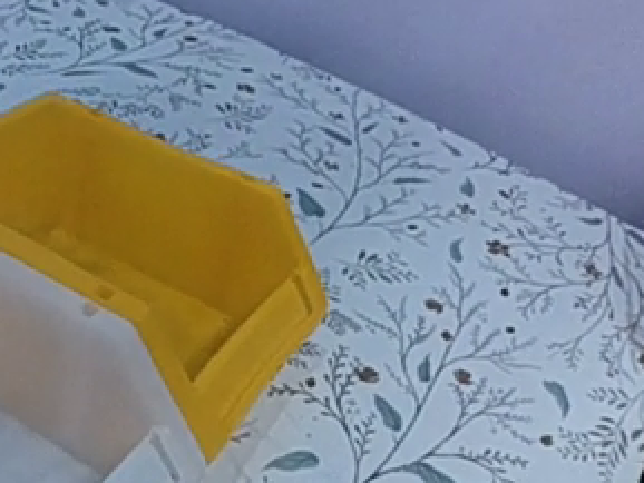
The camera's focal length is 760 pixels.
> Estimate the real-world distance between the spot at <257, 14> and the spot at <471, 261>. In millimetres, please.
They're about 408 millimetres apart.
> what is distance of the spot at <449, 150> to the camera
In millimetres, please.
Somewhere near 629 millimetres.
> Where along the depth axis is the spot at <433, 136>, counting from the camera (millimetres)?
642 millimetres.
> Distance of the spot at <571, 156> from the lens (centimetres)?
That's 67.7 centimetres.
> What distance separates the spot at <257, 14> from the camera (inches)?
The camera is 30.5 inches from the spot at <257, 14>.
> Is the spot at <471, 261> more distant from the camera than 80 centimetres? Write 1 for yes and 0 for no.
0
